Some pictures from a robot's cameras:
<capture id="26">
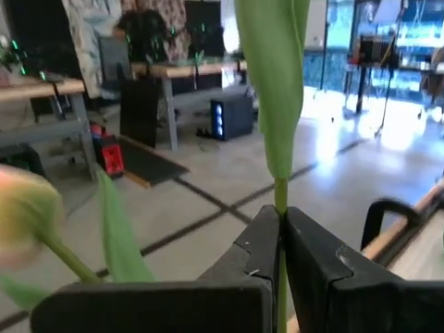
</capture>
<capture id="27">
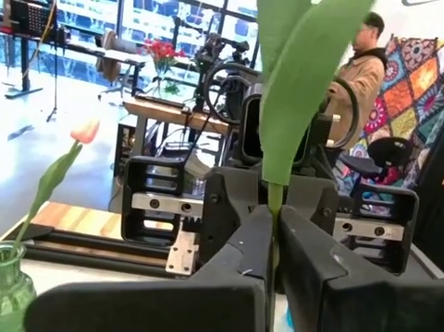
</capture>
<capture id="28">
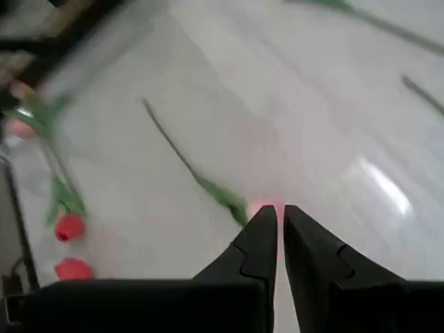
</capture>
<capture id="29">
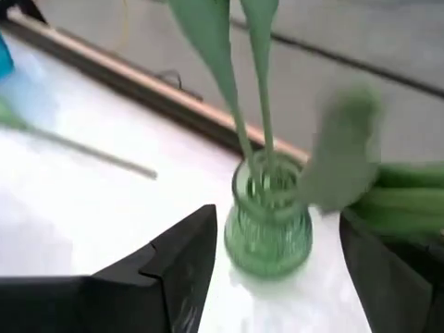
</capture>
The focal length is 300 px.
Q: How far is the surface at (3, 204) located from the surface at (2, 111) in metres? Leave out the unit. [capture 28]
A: 0.20
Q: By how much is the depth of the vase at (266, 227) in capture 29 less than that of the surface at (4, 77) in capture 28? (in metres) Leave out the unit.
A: 0.50
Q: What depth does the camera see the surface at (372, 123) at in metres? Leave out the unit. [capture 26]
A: 4.07
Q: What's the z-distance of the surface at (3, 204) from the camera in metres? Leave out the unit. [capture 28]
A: 0.62
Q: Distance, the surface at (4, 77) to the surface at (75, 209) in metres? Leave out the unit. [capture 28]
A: 0.41
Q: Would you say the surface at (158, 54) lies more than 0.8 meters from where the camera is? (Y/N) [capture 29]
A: Y
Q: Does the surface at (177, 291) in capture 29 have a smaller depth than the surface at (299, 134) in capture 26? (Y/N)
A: Y
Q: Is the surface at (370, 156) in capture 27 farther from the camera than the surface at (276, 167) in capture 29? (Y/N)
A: Y
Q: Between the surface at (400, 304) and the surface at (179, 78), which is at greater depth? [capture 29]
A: surface at (179, 78)
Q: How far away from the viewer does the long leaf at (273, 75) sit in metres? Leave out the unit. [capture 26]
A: 0.09
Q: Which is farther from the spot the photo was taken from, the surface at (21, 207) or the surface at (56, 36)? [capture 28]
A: surface at (56, 36)
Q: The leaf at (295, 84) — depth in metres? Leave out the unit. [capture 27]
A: 0.09
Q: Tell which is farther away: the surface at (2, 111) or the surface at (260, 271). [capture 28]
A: surface at (2, 111)
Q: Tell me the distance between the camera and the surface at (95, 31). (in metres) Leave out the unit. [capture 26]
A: 4.43
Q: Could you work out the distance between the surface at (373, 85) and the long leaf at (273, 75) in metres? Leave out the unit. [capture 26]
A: 4.98
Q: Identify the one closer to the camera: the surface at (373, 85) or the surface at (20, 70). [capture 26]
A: surface at (20, 70)
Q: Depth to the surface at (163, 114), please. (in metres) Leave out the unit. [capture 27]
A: 1.78
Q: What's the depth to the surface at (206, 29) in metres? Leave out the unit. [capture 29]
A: 0.12
